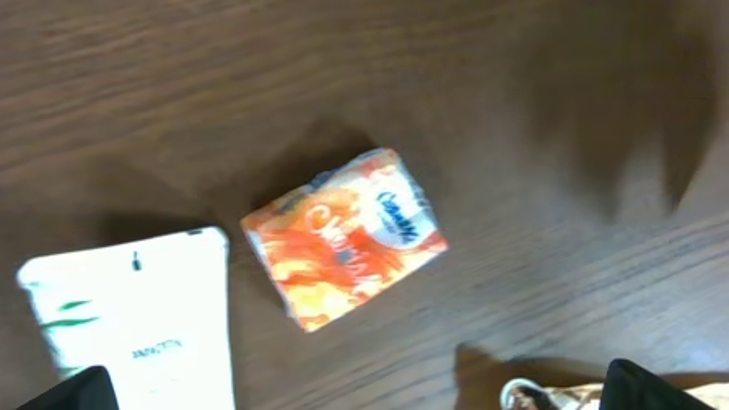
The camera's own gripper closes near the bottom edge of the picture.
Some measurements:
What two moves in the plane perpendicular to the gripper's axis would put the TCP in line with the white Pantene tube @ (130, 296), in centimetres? To line the gripper up with the white Pantene tube @ (130, 296) in its own frame, it should move 8.5 centimetres left and 4.3 centimetres down.
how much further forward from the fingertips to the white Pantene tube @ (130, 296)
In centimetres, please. Around 8.9 centimetres forward.
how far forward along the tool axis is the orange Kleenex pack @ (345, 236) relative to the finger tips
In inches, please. Approximately 4.8 inches.
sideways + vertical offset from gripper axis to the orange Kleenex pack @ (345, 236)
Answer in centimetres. The gripper should go 0.7 centimetres left and 3.6 centimetres down.
